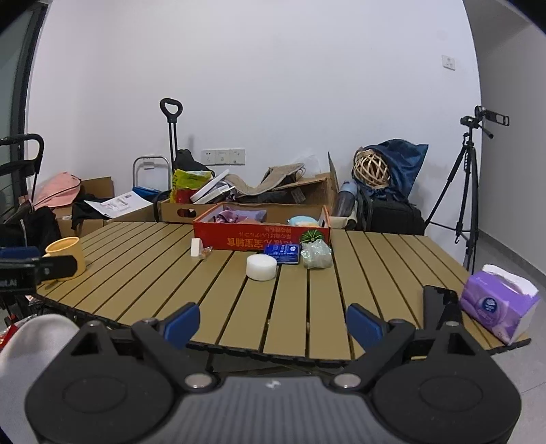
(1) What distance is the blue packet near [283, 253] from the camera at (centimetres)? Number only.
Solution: 54.4
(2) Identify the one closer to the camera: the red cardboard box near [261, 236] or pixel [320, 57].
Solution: red cardboard box near [261, 236]
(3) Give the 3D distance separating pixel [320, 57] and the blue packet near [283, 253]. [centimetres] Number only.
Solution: 115.8
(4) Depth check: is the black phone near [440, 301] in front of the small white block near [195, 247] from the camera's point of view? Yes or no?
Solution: Yes
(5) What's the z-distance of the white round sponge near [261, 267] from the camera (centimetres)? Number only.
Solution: 48.5
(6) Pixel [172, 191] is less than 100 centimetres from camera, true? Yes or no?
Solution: Yes
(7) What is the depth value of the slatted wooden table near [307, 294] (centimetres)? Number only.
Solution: 44.5
